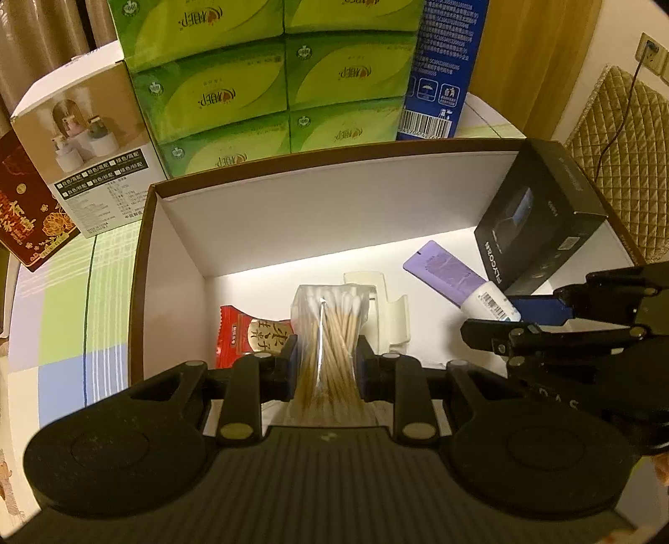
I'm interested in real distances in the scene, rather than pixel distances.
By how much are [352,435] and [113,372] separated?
25.6 cm

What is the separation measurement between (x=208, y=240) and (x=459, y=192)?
8.18 inches

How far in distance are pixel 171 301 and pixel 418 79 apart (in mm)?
333

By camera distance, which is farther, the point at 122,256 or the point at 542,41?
the point at 542,41

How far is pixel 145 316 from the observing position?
137 millimetres

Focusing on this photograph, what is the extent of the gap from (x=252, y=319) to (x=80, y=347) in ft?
0.62

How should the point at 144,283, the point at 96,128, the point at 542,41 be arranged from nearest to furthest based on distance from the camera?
the point at 144,283 < the point at 96,128 < the point at 542,41

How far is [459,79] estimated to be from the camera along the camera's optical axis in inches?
11.17

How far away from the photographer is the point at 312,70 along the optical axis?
24.1 centimetres

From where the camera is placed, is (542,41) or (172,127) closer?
(172,127)

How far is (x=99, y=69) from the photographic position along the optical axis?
156 millimetres

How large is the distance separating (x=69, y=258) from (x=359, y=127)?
37.0 cm

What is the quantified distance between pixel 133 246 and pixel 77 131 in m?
0.14

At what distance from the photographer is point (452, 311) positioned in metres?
0.26

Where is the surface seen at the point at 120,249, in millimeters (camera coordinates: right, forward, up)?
(-227, 283, 22)

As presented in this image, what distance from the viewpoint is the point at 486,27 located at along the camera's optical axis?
37.4 centimetres

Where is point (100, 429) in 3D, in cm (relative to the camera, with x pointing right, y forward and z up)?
(-5.3, 5.0, -3.6)

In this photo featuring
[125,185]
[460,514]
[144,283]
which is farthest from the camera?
[125,185]

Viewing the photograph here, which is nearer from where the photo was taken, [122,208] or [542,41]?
[122,208]

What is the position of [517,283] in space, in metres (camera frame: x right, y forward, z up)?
(0.161, 0.237, -0.011)

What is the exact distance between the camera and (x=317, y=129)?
0.30m

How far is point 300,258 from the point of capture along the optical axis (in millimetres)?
274

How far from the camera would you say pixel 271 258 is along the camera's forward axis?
0.864 ft
